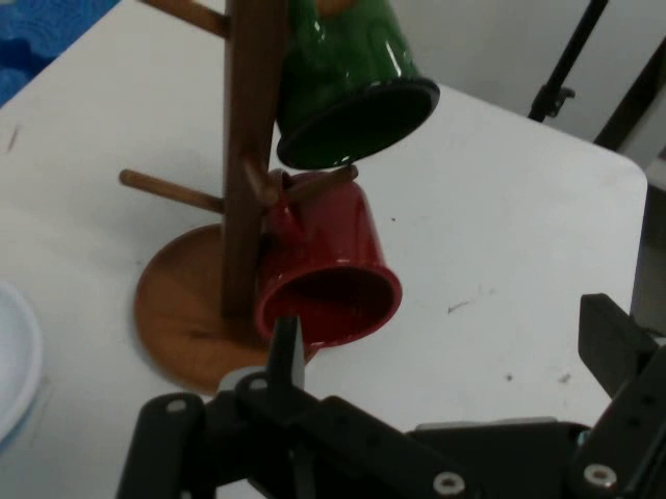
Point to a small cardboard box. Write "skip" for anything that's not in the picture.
skip
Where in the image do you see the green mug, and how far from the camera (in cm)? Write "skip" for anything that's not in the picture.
<343, 62>, 28.8cm
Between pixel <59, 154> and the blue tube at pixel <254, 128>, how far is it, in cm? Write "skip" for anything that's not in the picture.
skip
